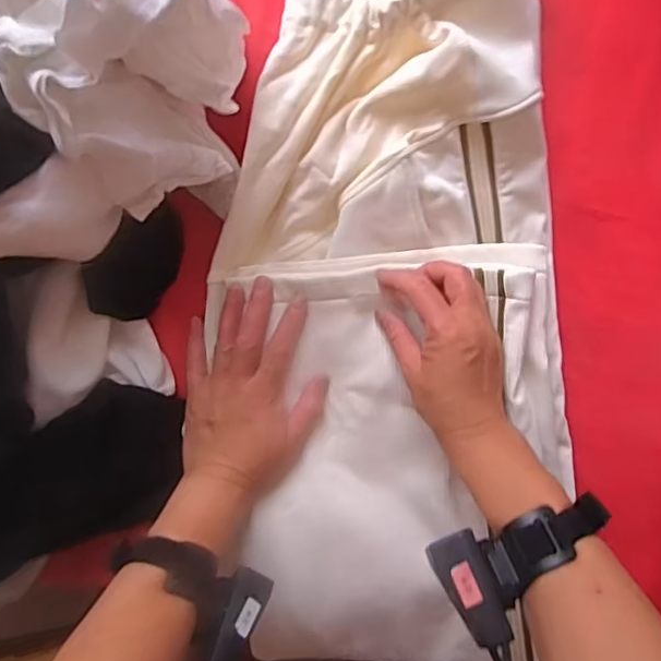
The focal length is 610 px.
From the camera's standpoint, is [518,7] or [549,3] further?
[549,3]

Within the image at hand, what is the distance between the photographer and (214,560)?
16.84 inches

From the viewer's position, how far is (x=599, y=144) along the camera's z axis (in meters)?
0.49

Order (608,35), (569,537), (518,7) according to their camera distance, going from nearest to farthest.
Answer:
(569,537) → (518,7) → (608,35)

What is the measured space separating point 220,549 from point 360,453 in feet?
0.42

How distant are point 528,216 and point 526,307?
0.08 meters

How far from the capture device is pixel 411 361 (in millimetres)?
443

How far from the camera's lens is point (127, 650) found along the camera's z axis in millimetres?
349

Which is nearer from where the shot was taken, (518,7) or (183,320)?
(518,7)

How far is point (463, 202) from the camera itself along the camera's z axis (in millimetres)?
466

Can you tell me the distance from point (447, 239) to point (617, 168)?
0.17 meters

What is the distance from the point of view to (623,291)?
1.719 feet

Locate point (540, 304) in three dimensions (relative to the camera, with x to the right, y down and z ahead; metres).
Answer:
(0.166, -0.020, 0.458)

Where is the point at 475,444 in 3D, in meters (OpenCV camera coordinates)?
(0.100, 0.077, 0.403)

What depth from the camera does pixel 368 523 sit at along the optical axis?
0.51 metres

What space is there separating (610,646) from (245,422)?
0.949ft

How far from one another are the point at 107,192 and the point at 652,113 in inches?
16.81

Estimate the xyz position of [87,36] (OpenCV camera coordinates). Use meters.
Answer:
(-0.129, -0.160, 0.349)

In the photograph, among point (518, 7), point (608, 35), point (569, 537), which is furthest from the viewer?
point (608, 35)

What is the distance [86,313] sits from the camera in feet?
1.56

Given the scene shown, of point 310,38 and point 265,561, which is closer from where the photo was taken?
point 310,38

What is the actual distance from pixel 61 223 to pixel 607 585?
1.280 feet

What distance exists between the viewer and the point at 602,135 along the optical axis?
49.3 cm
